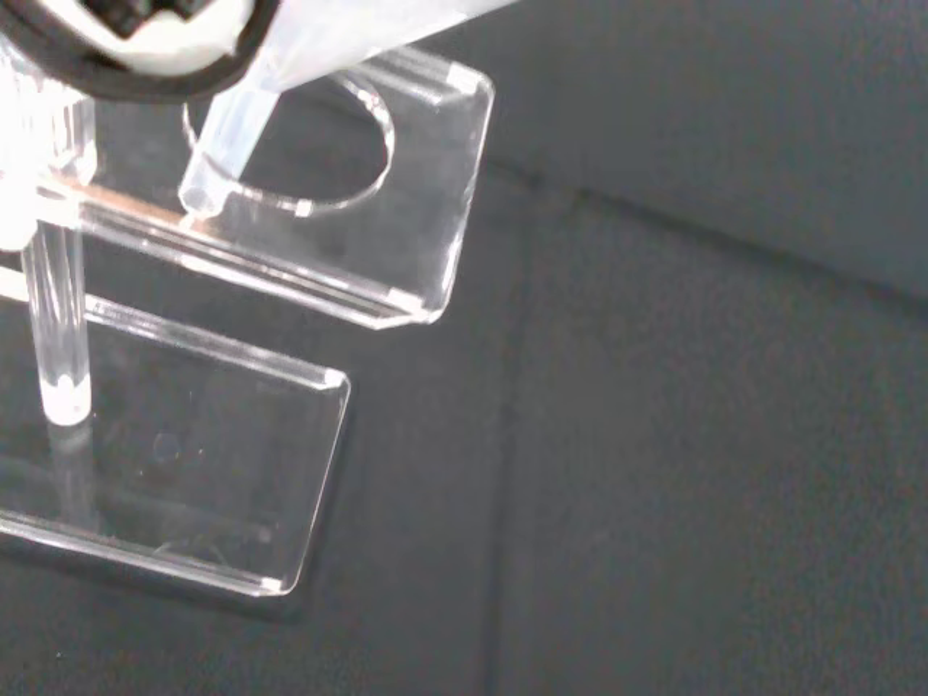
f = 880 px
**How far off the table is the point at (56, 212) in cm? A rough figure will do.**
18 centimetres

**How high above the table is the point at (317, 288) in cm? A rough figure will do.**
18 centimetres

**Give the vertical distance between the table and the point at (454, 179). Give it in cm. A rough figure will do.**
19 centimetres

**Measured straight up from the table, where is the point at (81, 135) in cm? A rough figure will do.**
18 centimetres

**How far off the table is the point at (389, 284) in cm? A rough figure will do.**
19 centimetres

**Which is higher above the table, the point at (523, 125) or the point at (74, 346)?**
the point at (74, 346)

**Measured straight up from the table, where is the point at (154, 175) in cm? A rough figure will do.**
18 centimetres

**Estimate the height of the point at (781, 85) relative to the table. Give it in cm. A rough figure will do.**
0 centimetres

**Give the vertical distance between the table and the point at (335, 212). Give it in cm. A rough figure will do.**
19 centimetres

